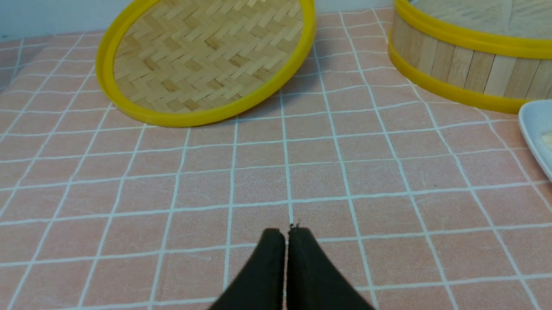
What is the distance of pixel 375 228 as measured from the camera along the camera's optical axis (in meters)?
0.285

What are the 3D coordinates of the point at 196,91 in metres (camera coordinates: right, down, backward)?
(-0.086, -0.072, -0.413)

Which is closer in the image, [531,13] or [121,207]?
[121,207]

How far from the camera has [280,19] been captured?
0.441 metres

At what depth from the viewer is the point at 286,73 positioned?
389mm

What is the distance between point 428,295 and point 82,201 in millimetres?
269

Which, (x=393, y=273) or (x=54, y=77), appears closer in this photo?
(x=393, y=273)

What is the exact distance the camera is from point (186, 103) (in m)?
0.403

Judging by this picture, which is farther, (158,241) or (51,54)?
(51,54)

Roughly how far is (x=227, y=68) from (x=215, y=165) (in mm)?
137

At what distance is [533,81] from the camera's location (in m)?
0.353

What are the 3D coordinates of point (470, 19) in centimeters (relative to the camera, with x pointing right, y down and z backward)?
(23.5, -17.2, -47.8)

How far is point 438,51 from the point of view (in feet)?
1.266

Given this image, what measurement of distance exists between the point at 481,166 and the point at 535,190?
0.043 meters

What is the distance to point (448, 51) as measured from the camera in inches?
14.85

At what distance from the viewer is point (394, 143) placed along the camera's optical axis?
355 mm

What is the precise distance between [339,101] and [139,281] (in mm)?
257
